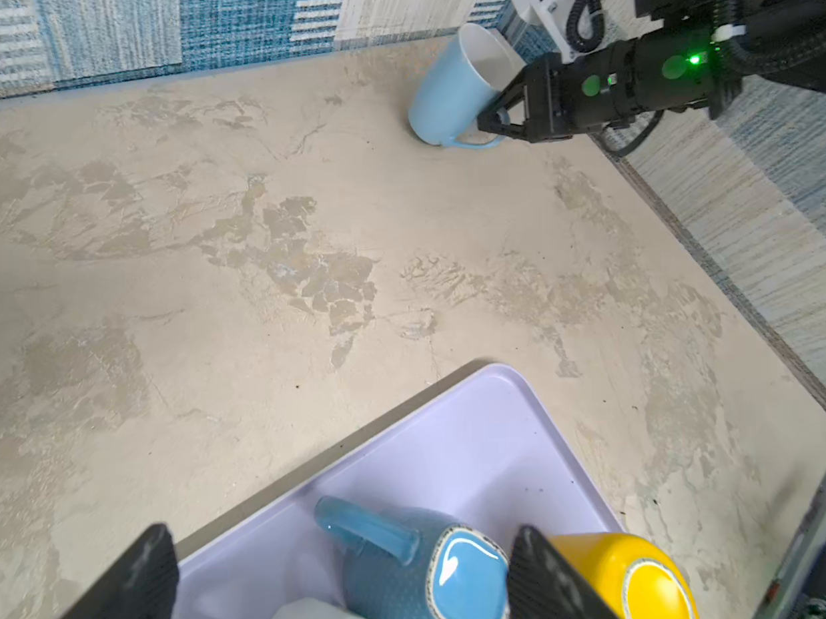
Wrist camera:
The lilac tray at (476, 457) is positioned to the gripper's right.
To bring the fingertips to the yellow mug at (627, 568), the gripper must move seventeen centimetres right, seventeen centimetres down and eleven centimetres forward.
